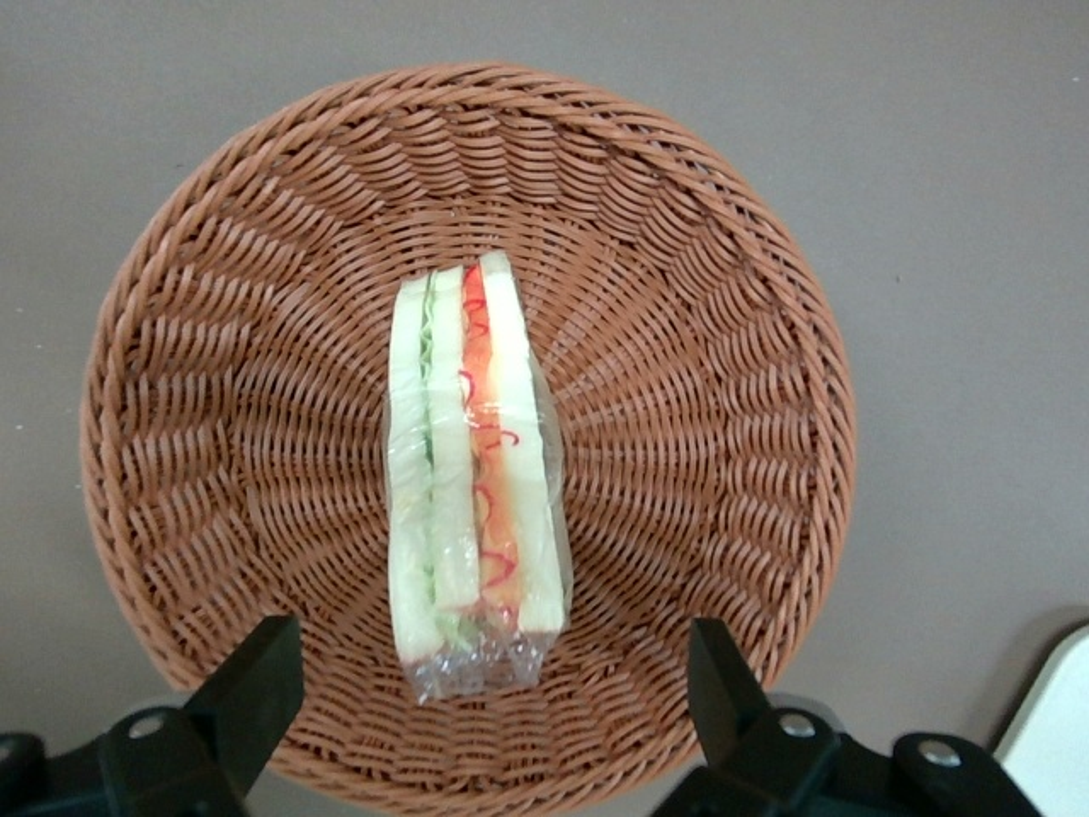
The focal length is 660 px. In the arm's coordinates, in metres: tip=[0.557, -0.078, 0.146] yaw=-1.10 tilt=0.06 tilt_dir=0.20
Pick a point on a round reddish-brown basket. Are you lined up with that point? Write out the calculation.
Round reddish-brown basket: at (686, 339)
Where the gripper would land: (503, 602)
Offset right in the image ≈ 0.075 m
Offset up in the image ≈ 0.072 m
Image right, in the arm's axes = (cos(yaw), sin(yaw)) = (cos(-1.10), sin(-1.10)) = (0.454, -0.891)
Image up, in the arm's axes = (-sin(yaw), cos(yaw)) = (0.891, 0.454)
Move = offset right * image right + offset up * image up = 0.075 * (0.454, -0.891) + 0.072 * (0.891, 0.454) = (0.098, -0.034) m
Goal = tip + move = (0.557, -0.078) + (0.098, -0.034) = (0.655, -0.112) m
Distance to move = sqrt(0.098^2 + (-0.034)^2) = 0.104 m
Lined up (within 0.02 m)? 0.104 >= 0.02, so no
